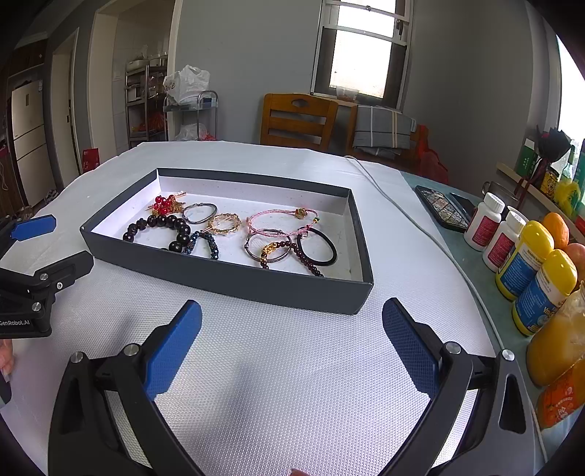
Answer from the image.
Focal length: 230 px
The distance from the phone located at column 441, row 207 to the red bead brooch located at column 163, row 205 is 47.3cm.
In the depth comparison of the spot at pixel column 267, row 295 and the phone located at column 441, row 207, the closer one is the spot at pixel column 267, row 295.
From the lens, the dark grey shallow box located at column 234, row 278 is about 16.4cm away.
The distance separating the spot at pixel column 210, row 242 and the gold circle brooch located at column 224, row 223 is roughly 4.3cm.
The estimated depth of the gold circle brooch located at column 224, row 223 from the camera is 25.9cm.
Between the red bead brooch located at column 163, row 205 and the spot at pixel column 273, row 397, the one that comes first in depth is the spot at pixel column 273, row 397.
The distance from the camera to the spot at pixel column 265, row 367 is 13.7cm.
